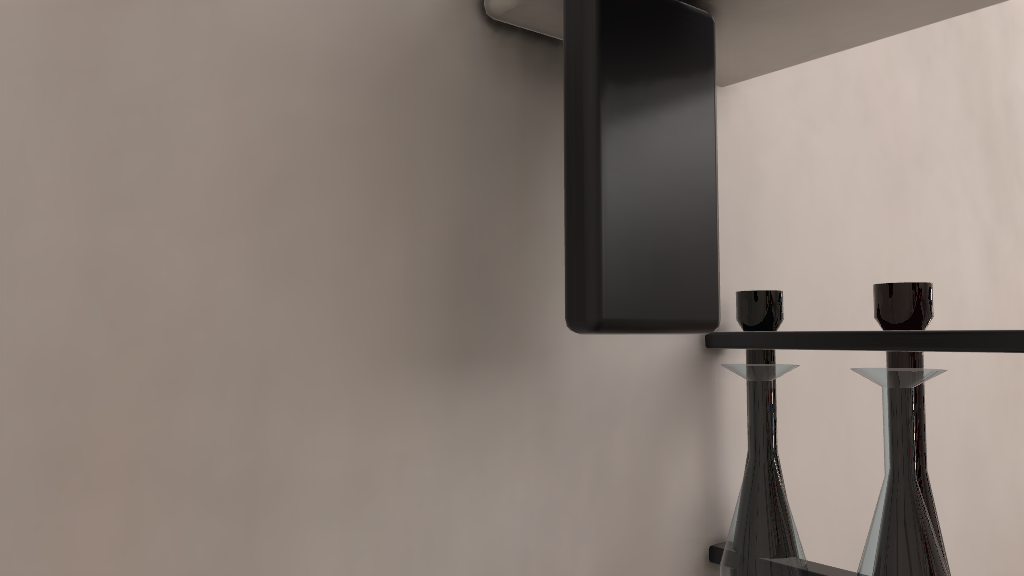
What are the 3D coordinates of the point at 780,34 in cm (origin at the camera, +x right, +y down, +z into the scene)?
(16.2, -15.2, 47.3)

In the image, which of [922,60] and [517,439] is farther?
[922,60]

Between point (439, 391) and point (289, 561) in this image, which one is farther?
point (439, 391)

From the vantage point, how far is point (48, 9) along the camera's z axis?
1.041ft

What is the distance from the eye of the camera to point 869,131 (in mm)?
717

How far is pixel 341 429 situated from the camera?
0.386 m

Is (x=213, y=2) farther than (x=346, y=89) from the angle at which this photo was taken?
No

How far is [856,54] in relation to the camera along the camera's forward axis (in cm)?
71.0

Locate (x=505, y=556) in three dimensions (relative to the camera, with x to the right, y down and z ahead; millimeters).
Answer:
(-4, 151, 443)

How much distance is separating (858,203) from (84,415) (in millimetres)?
626

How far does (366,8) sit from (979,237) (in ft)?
2.421

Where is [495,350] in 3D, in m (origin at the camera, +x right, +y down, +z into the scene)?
(-0.009, 0.035, 0.446)

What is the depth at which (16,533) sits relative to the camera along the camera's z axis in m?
0.302

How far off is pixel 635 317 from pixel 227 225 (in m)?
0.196

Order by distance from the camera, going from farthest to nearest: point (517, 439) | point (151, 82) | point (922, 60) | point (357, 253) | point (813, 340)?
point (922, 60) → point (813, 340) → point (517, 439) → point (357, 253) → point (151, 82)

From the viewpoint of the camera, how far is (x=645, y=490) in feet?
1.689

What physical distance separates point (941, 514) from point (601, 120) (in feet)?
2.032

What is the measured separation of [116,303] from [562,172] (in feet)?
0.861

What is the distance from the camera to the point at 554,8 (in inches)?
17.10

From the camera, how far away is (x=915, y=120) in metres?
0.773

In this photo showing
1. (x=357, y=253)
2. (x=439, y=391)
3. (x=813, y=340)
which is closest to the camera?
(x=357, y=253)

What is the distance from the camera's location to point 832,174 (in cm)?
67.5

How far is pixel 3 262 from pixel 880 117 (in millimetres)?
704
